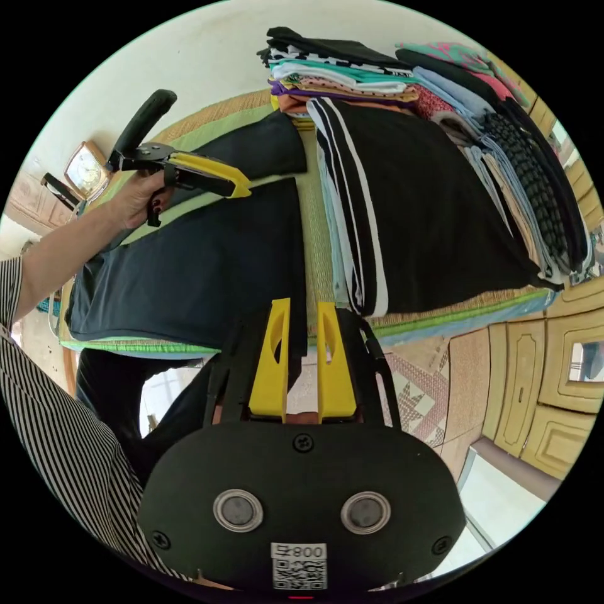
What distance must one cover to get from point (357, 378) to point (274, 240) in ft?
0.60

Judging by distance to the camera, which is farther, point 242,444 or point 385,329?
point 385,329

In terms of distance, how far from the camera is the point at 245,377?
2.72 inches

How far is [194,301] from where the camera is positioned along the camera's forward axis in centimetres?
20.0

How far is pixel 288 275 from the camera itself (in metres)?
0.20

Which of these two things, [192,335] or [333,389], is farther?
[192,335]

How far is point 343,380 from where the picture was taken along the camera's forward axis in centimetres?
7.0

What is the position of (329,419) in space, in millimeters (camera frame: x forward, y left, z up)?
(59, -9, -43)

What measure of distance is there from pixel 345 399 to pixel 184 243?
0.900ft

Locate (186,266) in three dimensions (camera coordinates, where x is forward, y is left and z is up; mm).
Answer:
(206, 163, 57)

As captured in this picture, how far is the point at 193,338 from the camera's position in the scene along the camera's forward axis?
196 mm

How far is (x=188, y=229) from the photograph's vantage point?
0.695 ft

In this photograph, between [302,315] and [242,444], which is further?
[302,315]

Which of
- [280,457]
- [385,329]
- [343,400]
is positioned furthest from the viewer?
[385,329]

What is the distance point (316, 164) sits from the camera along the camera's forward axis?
215 mm

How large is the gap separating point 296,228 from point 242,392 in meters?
0.19

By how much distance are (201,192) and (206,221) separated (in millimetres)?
76

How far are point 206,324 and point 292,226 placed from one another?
0.16 meters

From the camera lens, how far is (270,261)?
0.651 ft

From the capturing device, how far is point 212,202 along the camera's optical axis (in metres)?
0.21

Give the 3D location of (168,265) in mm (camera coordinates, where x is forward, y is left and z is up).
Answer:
(209, 201, 62)

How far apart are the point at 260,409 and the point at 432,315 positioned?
0.21 meters

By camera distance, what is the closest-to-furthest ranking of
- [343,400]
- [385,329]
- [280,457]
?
[280,457], [343,400], [385,329]
